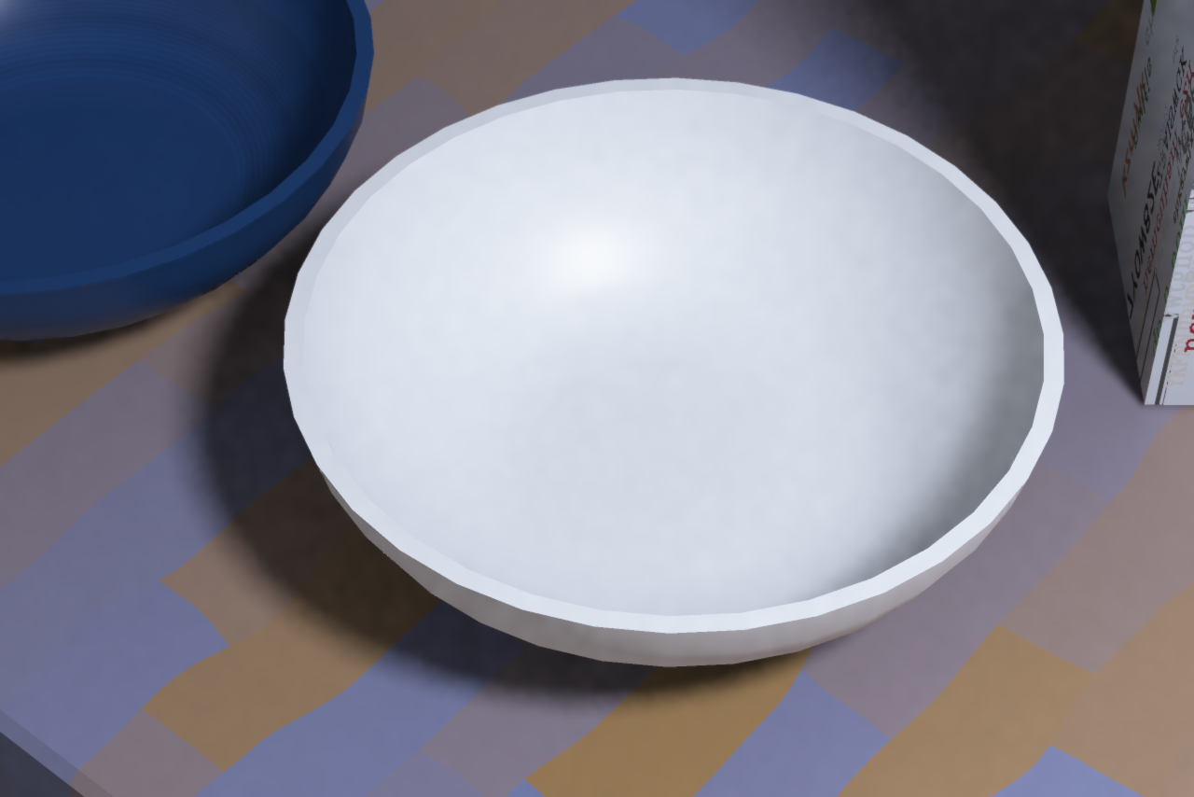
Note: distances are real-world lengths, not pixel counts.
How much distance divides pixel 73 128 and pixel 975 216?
0.556 ft

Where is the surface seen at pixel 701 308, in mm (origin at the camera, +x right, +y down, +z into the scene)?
(18, -15, 444)

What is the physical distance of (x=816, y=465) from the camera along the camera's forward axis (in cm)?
42.2

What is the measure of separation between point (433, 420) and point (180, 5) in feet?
0.38

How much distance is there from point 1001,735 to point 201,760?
0.391 feet

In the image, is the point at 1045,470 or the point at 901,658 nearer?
the point at 901,658

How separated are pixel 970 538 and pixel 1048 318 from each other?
0.05m

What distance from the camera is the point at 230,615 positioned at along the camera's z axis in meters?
0.41

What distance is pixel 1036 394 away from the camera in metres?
0.39

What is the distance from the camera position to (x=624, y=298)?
444mm

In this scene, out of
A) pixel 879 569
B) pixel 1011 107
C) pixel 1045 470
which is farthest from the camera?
pixel 1011 107

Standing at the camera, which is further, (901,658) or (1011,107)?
(1011,107)

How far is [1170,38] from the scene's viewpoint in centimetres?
41.7

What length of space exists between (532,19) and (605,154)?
2.92 inches

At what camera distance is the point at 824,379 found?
43.5 cm

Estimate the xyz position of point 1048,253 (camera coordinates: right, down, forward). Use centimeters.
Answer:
(8.0, -2.6, 46.2)

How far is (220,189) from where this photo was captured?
1.534 feet

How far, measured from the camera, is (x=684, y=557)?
0.41m

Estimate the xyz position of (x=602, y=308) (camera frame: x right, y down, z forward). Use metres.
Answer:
(0.001, -0.015, 0.444)

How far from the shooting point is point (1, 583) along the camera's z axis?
1.346 feet

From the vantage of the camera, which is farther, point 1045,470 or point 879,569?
point 1045,470

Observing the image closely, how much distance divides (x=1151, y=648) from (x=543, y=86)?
0.541 feet

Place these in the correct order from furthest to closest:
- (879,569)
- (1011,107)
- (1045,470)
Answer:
1. (1011,107)
2. (1045,470)
3. (879,569)
